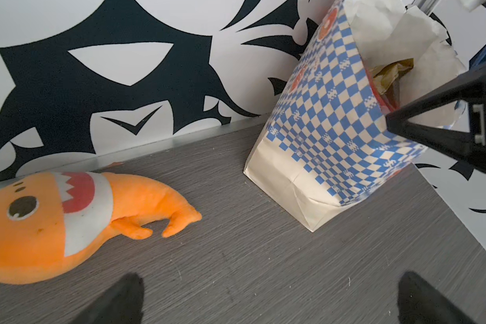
Centering the tool tip on the orange plush toy calls for a sideways translation of 212 mm to the left.
Measured from the camera, the orange plush toy is 252 mm away.
